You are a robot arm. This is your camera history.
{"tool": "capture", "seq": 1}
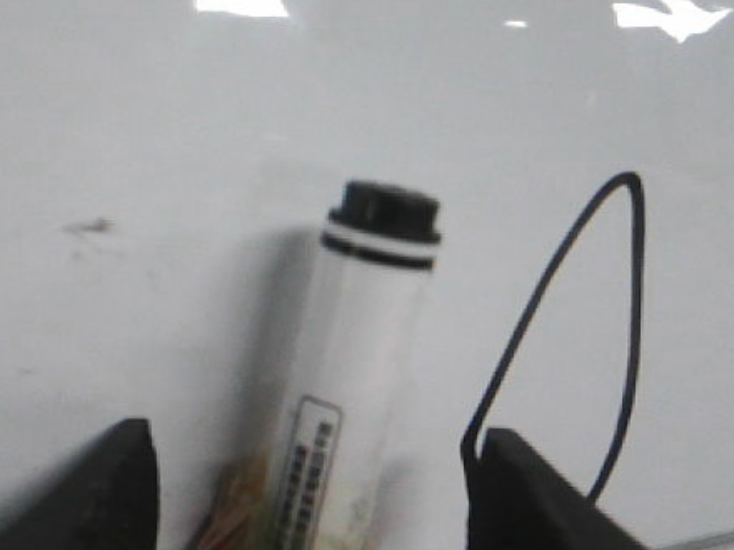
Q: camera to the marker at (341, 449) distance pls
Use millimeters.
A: 106 millimetres
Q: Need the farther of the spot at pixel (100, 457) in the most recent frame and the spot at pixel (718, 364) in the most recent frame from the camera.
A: the spot at pixel (718, 364) in the most recent frame
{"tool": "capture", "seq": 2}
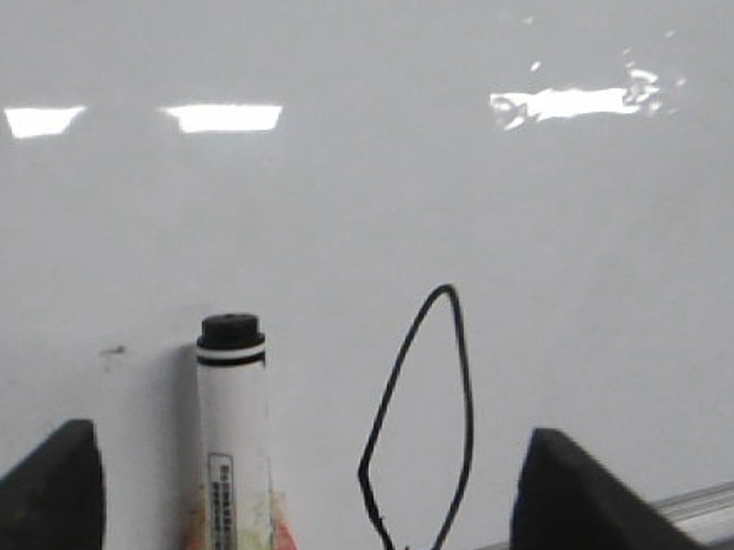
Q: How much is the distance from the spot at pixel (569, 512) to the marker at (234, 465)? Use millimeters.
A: 102 millimetres
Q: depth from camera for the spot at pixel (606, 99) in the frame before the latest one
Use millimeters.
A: 137 millimetres
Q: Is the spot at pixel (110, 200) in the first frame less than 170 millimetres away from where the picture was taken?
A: yes
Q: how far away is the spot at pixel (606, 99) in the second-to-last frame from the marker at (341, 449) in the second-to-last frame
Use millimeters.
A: 73 millimetres
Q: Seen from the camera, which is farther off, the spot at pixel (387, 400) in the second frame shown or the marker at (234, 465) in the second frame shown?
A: the spot at pixel (387, 400) in the second frame shown
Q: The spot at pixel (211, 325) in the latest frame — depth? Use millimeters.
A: 179 millimetres
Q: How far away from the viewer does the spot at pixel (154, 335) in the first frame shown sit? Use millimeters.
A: 119 millimetres
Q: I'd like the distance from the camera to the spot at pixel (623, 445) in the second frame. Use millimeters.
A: 269 millimetres
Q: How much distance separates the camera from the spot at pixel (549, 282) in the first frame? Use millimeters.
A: 145 millimetres
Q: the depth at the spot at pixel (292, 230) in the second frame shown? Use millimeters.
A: 203 millimetres
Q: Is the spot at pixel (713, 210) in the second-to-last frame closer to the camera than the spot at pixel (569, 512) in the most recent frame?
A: no
